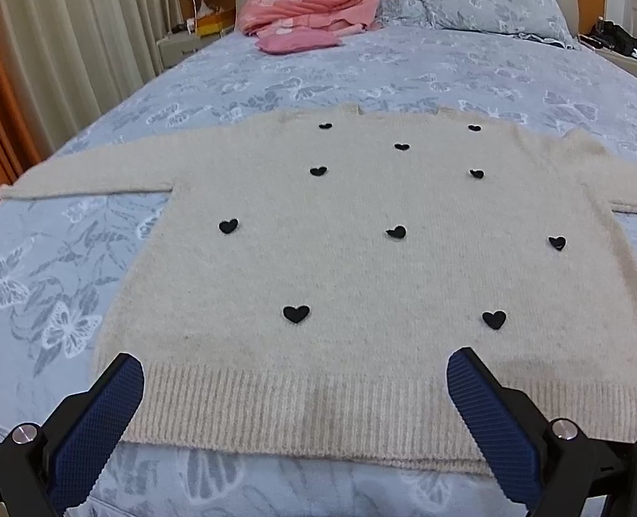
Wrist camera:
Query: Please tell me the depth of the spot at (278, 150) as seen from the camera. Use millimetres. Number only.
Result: 489
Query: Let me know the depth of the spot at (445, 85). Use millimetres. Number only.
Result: 689
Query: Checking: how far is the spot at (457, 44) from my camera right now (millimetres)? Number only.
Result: 1010
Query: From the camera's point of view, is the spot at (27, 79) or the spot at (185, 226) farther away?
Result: spot at (27, 79)
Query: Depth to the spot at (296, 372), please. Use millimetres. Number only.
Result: 249
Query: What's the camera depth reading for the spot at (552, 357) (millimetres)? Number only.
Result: 234
